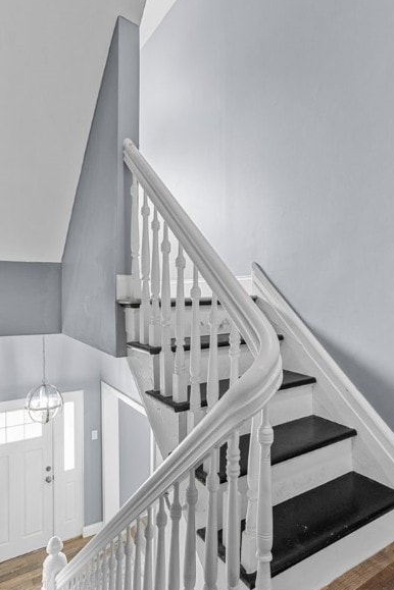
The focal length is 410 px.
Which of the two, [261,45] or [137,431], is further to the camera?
[137,431]

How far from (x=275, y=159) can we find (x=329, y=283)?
856mm

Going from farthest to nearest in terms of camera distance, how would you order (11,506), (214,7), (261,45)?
(11,506) → (214,7) → (261,45)

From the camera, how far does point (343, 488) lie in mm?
1692

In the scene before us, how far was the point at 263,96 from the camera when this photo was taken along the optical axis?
2.58 metres

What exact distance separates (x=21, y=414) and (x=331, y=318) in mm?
4299

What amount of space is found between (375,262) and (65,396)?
4.42 meters

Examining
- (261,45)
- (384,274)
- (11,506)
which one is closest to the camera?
(384,274)

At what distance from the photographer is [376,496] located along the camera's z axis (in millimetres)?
1612

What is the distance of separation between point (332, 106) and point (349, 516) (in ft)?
6.10

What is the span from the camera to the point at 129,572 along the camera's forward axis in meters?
1.56

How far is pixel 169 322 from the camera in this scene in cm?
170

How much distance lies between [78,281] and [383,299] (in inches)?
62.5

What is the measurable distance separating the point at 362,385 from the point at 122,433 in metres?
4.17

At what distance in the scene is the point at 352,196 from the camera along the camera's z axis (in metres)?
2.00

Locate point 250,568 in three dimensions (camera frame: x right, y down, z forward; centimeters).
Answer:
(16, 82, 119)

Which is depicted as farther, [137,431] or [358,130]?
[137,431]

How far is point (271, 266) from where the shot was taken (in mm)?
2480

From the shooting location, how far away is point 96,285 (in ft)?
7.00

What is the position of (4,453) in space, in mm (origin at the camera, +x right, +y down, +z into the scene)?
(-2361, 1958, 4890)

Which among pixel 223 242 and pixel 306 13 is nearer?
pixel 306 13

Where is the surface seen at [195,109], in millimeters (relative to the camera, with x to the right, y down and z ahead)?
(-15, -1447, 3320)

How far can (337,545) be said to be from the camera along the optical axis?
1379 mm
